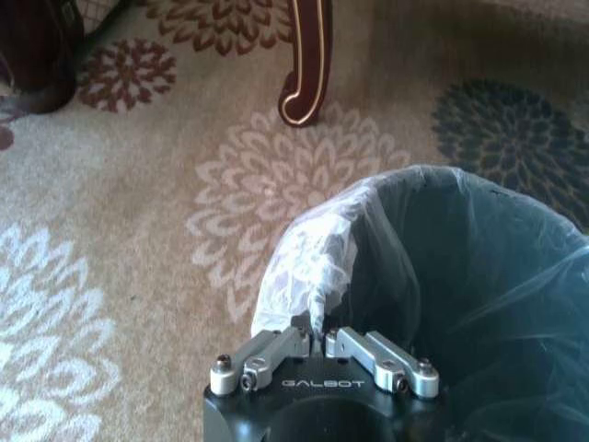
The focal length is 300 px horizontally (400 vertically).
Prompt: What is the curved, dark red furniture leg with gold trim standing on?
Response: It is standing on a beige carpet with a flower pattern.

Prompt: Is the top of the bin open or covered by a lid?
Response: The top of the bin is open.

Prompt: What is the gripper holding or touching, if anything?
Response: The edge of a clear plastic bag

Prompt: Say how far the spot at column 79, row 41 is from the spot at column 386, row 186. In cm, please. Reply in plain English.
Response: About 76.3 centimetres apart.

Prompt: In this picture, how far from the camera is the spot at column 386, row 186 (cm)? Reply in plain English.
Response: Maybe 22.6 centimetres.

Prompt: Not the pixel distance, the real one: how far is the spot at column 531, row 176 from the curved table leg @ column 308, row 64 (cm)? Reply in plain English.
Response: Best guess: 50.0 centimetres.

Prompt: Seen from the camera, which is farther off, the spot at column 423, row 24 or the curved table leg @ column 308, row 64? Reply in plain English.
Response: I'd go with the spot at column 423, row 24.

